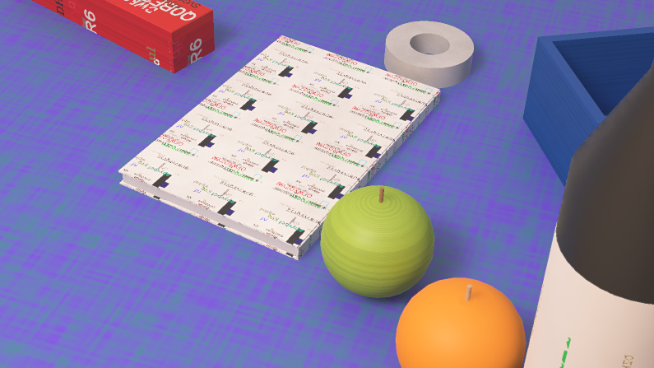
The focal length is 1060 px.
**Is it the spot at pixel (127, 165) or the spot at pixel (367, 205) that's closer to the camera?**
The spot at pixel (367, 205).

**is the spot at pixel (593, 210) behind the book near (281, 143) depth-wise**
No.

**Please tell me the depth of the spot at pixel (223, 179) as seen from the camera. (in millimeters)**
714 millimetres.

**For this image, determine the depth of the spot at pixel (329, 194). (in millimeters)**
705 millimetres.

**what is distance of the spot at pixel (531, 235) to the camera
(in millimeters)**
697 millimetres.

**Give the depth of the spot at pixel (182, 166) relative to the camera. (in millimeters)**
722 millimetres.

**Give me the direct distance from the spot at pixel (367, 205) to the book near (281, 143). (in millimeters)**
145 millimetres.

